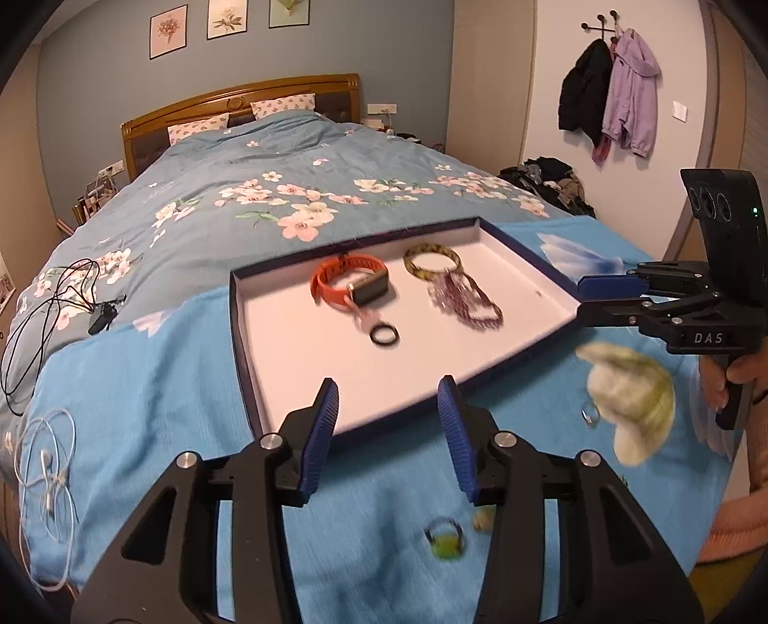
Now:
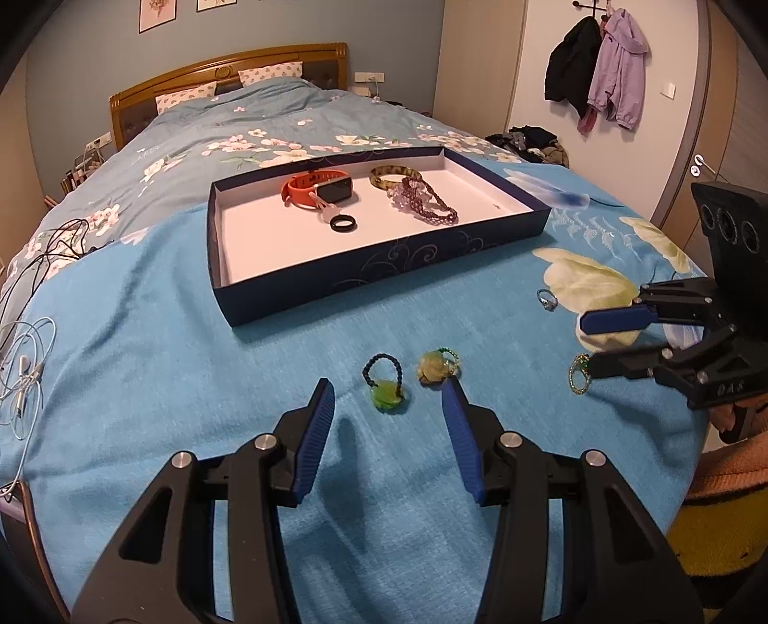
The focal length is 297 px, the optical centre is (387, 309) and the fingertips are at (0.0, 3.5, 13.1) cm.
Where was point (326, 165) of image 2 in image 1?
[356, 248]
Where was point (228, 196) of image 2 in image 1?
[249, 285]
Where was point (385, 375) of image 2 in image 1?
[445, 533]
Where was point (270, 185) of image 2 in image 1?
[297, 273]
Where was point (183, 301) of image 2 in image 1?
[215, 433]
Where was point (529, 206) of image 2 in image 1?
[572, 296]
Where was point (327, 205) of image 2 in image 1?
[364, 310]
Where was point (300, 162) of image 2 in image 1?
[329, 245]
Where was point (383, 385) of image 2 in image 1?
[443, 541]
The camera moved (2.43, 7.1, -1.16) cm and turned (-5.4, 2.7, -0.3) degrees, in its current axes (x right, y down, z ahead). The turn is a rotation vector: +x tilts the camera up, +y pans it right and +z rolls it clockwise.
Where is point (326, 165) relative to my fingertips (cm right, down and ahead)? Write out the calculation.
Match in image 1: (356, 248)
Lens distortion: too large to triangulate
Estimated depth ≈ 30.2 cm
Right of the camera ≈ -6.9 cm
Down from the camera ≈ -16.2 cm
Offset = (right, down, depth) − fingertips = (-6.9, -16.2, 30.2) − (0.0, 3.5, 13.1) = (-6.9, -19.7, 17.1) cm
Would closing now pinch that exact spot? no
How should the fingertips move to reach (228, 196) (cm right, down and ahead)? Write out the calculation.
Match in image 1: (249, 285)
Lens distortion: too large to triangulate
Estimated depth ≈ 26.3 cm
Right of the camera ≈ -16.8 cm
Down from the camera ≈ -11.9 cm
Offset = (right, down, depth) − fingertips = (-16.8, -11.9, 26.3) − (0.0, 3.5, 13.1) = (-16.8, -15.4, 13.2) cm
Would closing now pinch that exact spot? no
